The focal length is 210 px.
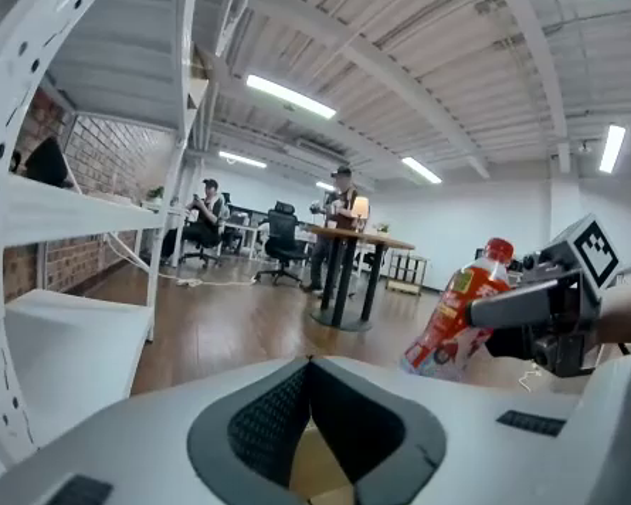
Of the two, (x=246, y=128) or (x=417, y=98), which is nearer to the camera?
(x=417, y=98)

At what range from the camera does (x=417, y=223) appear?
16.255ft

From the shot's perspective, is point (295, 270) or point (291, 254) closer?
point (291, 254)

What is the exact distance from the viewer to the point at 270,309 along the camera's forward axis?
173.3 cm

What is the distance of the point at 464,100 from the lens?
2.230 m

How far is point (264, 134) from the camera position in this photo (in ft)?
13.665

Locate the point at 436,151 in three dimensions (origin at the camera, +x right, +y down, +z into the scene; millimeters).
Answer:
(2446, -2029, 3740)

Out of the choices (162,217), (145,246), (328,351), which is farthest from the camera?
(145,246)

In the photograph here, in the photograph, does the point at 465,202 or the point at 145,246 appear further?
the point at 465,202

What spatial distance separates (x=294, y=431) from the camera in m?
0.084

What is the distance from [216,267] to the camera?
2991mm

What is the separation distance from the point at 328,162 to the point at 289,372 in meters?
5.073

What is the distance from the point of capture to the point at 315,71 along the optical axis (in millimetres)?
2361

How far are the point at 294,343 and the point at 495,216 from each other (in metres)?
4.639

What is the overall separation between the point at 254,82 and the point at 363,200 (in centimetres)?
188.6

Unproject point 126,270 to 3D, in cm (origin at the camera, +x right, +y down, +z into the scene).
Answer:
(-189.3, 19.9, 173.5)

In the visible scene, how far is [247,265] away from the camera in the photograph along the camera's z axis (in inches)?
146.92

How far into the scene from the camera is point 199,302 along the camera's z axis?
59.84 inches

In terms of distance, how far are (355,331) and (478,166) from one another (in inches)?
158.27

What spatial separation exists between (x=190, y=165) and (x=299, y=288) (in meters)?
4.303

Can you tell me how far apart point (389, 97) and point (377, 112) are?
443mm

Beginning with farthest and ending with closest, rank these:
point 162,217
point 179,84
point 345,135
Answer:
point 345,135
point 162,217
point 179,84

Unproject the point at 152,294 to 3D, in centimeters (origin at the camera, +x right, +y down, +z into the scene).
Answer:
(-74.3, 19.9, 83.1)
